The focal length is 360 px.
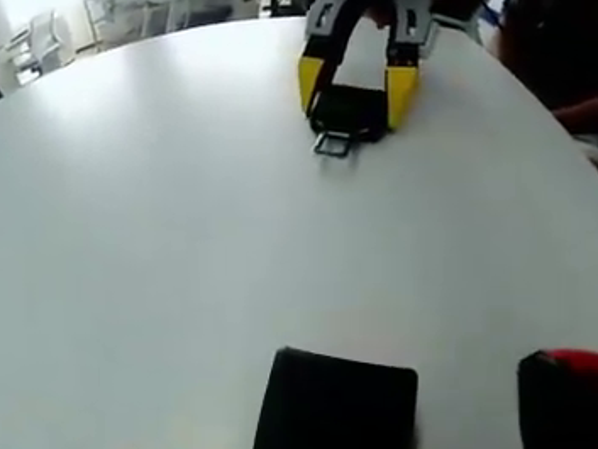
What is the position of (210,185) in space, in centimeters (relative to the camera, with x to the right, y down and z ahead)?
(-5.4, -2.5, 21.7)

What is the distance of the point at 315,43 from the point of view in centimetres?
25.5

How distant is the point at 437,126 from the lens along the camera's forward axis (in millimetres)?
260

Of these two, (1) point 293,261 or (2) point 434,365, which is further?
(1) point 293,261

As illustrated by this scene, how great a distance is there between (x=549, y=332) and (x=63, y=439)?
0.24m

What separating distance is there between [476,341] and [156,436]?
14.4cm

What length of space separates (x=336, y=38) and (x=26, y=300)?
281mm

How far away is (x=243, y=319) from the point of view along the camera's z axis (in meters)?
0.15

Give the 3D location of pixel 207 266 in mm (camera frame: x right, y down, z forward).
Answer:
(-45, 20, 174)

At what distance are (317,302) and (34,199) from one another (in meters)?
0.24

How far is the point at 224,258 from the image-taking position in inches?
6.96

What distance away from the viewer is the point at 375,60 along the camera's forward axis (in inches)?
14.34

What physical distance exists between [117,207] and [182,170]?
0.05 m

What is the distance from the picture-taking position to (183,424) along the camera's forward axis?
12.1 cm

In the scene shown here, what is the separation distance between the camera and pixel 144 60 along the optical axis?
43.1 cm

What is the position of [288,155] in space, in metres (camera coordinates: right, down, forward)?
(-0.007, -0.046, 0.234)

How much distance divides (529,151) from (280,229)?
0.690ft

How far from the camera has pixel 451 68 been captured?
355mm

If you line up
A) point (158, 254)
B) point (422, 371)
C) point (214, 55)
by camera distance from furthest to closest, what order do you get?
point (214, 55) → point (158, 254) → point (422, 371)

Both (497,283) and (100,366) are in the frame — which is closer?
(100,366)

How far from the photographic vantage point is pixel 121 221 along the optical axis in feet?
0.67

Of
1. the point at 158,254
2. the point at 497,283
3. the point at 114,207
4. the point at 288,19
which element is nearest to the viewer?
the point at 497,283

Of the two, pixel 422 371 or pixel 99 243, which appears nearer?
pixel 422 371
